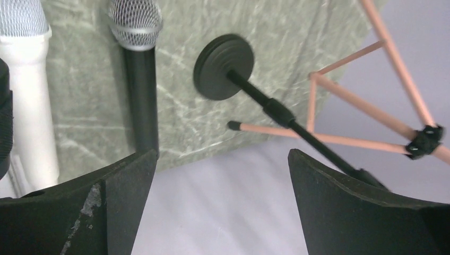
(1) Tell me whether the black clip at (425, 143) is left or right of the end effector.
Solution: right
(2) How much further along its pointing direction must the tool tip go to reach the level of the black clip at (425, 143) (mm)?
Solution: approx. 117 millimeters
